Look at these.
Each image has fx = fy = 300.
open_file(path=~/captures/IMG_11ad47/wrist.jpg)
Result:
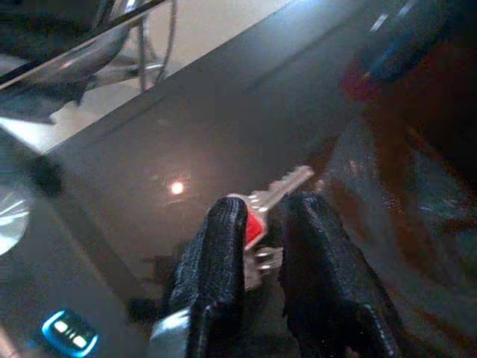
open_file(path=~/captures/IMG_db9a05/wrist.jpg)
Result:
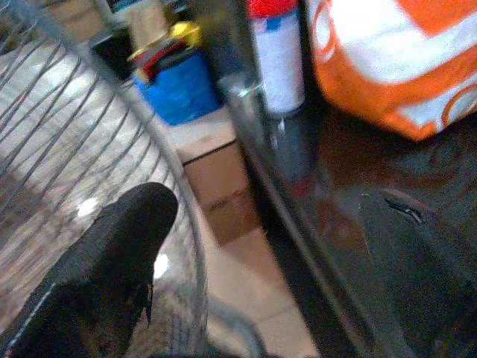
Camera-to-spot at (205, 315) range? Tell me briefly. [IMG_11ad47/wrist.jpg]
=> 0.058 m, roughly.
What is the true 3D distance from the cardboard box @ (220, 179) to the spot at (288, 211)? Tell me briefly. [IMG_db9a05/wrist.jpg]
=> Around 0.417 m, point to point.
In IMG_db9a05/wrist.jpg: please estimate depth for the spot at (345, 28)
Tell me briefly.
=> Roughly 0.329 m.
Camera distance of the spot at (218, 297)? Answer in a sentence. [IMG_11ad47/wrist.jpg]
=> The depth is 0.062 m.
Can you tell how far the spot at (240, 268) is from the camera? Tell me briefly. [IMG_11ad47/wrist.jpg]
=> 0.070 m or so.
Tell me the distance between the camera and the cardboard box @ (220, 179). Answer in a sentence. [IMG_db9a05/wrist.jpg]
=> I'd say 0.863 m.
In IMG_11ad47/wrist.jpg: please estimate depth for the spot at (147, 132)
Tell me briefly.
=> 0.251 m, roughly.
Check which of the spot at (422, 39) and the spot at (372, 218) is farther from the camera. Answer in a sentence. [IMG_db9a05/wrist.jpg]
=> The spot at (422, 39) is the farther one.
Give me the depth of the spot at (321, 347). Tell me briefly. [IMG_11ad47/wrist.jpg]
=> Looks like 0.064 m.
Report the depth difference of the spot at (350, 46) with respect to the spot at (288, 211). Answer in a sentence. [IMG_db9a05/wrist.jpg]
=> My estimate is -0.135 m.
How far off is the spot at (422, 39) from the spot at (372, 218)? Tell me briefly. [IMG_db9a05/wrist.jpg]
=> Approximately 0.263 m.
